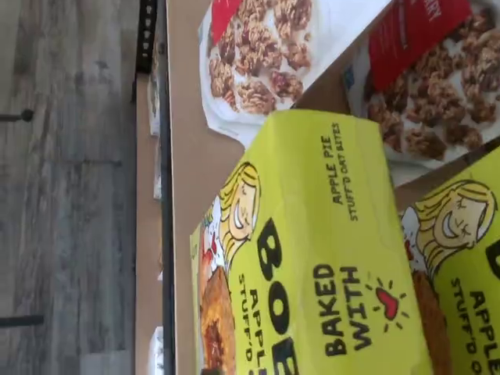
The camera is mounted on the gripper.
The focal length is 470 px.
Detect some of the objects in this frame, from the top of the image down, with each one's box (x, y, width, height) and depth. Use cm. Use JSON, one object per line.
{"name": "yellow snack box", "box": [191, 110, 241, 265], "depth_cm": 15.6}
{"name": "yellow snack box", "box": [402, 148, 98, 226], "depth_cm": 24.2}

